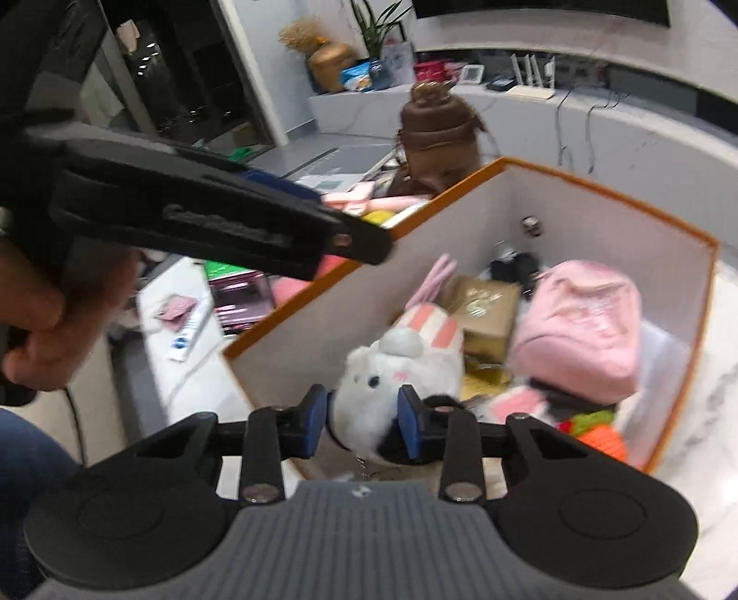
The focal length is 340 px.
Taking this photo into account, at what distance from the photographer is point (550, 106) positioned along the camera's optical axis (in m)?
0.99

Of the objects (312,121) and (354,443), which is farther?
(312,121)

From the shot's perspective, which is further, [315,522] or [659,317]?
[659,317]

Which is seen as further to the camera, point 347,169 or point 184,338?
point 347,169

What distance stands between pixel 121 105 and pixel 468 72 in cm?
256.5

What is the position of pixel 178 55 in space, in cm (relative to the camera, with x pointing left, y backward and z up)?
(150.5, -193.0, 207.6)

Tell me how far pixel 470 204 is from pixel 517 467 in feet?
0.82

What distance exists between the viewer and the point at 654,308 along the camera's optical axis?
0.22 m

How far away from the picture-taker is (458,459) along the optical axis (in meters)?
0.07

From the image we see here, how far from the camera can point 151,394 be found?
37.39 inches

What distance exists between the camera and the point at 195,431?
7.7 cm

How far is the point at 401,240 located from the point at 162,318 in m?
0.39

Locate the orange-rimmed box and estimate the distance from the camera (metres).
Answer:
(599,198), 0.221 metres

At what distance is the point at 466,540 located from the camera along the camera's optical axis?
0.04 meters

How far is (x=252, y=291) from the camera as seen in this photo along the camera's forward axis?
331mm

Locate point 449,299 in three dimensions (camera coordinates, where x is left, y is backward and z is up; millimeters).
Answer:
(-68, -269, 9)

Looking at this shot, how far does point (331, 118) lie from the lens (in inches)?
82.77

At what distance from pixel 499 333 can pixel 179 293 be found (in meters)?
0.47
